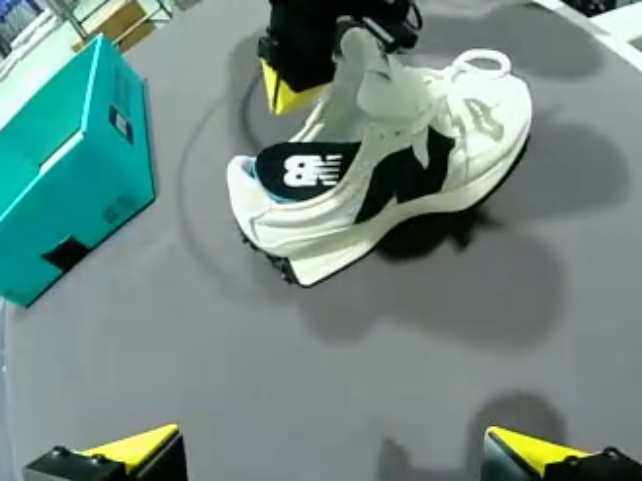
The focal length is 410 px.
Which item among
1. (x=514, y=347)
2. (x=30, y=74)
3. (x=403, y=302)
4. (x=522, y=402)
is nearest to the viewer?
(x=522, y=402)

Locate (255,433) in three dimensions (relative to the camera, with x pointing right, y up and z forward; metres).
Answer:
(-0.057, -0.161, 0.317)

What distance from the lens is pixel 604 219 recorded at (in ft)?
0.987

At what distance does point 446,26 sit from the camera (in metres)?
0.498

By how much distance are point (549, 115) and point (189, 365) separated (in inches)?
17.54

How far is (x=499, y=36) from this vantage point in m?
0.458

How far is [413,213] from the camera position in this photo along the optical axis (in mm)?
353

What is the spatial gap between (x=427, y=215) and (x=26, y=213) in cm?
46.8

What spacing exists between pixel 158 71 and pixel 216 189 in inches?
16.37

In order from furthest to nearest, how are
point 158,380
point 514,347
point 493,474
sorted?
point 158,380 → point 514,347 → point 493,474

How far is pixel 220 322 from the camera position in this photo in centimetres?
38.3

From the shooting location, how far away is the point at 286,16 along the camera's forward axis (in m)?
0.195

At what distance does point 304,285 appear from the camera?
36.7 cm

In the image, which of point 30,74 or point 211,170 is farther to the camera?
point 30,74

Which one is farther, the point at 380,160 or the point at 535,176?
the point at 535,176

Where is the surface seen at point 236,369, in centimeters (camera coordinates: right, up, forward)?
(-7.8, -11.4, 35.4)

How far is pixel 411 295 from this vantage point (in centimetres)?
33.2

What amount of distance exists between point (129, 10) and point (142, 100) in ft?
7.846

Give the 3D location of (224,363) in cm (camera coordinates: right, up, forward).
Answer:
(-9.0, -11.1, 36.0)

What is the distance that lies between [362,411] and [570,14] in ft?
1.940

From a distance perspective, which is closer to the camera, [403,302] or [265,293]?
[403,302]

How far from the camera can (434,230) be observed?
1.158ft

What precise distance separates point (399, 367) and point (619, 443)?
187mm
